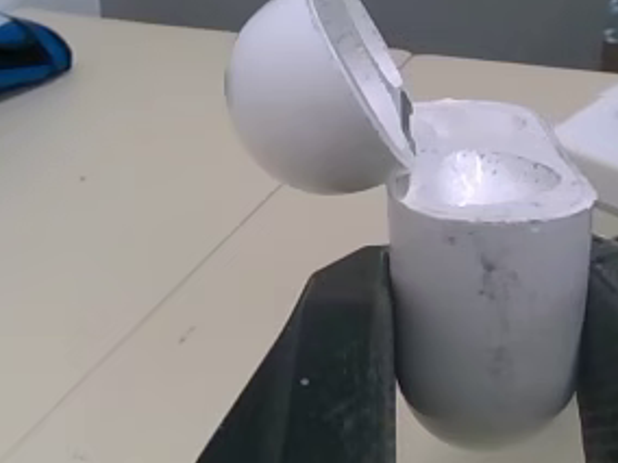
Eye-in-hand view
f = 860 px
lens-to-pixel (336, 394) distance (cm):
7.0
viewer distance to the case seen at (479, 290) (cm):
7.8
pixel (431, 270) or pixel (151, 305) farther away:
pixel (151, 305)
